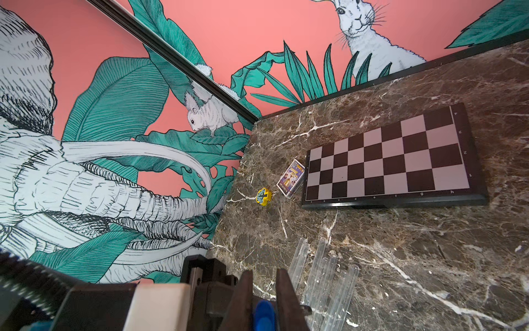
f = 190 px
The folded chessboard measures 0.144 metres across.
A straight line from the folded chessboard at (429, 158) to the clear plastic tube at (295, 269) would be 0.311 metres long.
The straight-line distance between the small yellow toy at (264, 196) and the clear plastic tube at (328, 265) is 0.262 metres.
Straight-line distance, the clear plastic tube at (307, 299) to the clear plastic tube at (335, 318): 0.058 metres.
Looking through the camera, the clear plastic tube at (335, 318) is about 0.320 metres away.
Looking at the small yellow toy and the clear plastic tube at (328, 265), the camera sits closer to the clear plastic tube.
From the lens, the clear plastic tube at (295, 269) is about 0.406 metres away.
